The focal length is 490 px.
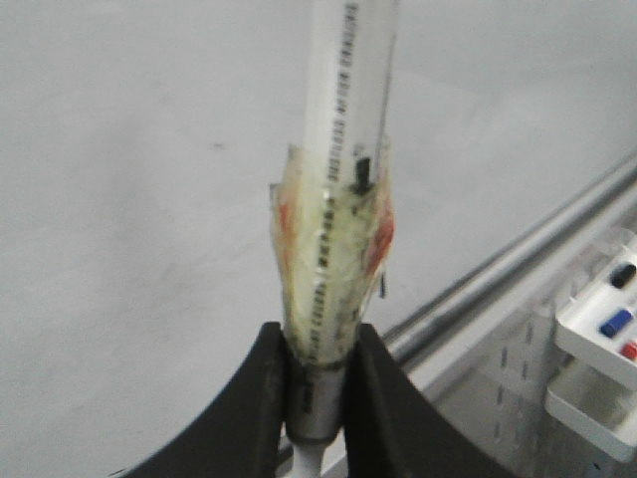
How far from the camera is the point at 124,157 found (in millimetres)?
148

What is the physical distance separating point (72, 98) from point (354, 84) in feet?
0.298

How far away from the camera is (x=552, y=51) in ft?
0.981

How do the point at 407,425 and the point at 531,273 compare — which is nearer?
the point at 407,425

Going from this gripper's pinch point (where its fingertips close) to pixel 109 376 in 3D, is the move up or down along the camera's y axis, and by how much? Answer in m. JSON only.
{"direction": "down", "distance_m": 0.020}

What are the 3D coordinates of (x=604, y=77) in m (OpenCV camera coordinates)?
(0.210, -0.105, 0.365)

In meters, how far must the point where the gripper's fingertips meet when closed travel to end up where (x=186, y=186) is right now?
0.078

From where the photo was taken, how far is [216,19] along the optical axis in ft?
0.506

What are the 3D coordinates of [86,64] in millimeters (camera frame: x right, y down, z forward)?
(-63, -42, 134)

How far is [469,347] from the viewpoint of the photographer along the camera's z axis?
0.329 meters

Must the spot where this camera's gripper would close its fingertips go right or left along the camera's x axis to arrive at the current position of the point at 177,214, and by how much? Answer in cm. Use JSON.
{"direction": "left", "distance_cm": 4.7}

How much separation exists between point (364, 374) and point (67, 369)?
4.35 inches

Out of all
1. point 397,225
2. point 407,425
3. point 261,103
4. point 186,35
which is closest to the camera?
point 407,425

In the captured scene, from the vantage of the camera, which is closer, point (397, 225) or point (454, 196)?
point (397, 225)

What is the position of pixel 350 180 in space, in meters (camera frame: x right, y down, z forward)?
(0.006, -0.007, 0.086)

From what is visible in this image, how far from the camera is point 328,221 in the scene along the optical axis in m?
0.089

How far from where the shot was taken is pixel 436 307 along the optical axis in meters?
0.292

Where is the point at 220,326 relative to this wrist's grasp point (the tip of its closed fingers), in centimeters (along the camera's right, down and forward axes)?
(-3.8, 0.8, 7.4)

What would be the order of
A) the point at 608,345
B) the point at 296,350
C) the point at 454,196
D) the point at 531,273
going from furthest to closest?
the point at 608,345, the point at 531,273, the point at 454,196, the point at 296,350

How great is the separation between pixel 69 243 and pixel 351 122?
4.01 inches

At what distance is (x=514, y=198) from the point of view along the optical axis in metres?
0.320

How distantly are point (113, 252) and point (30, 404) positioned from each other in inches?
2.05

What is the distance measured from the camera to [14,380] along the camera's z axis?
5.73 inches

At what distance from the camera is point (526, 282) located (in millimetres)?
386

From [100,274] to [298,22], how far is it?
10.8 centimetres

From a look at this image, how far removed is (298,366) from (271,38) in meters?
0.115

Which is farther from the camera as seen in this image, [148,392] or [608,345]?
[608,345]
